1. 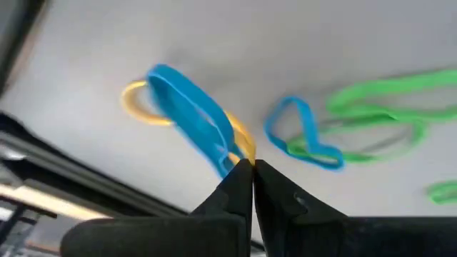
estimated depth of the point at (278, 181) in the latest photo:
3.2 inches.
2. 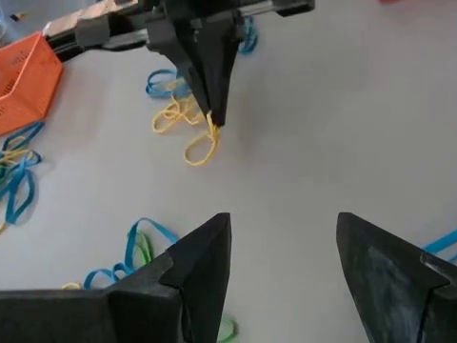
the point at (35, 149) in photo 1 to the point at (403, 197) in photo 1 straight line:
10.9 inches.
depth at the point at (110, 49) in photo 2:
10.0 inches.
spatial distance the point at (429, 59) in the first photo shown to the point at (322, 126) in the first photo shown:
2.2 inches.
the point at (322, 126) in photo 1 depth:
5.4 inches.
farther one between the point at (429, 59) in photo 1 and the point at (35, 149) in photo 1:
The point at (35, 149) in photo 1.
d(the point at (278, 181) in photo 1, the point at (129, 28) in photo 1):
3.6 inches.
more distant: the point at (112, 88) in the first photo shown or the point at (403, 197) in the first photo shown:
The point at (403, 197) in the first photo shown.
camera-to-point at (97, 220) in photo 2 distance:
12.6 inches.
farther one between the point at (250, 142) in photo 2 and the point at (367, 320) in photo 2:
The point at (250, 142) in photo 2.
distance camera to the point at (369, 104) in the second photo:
10.4 inches.
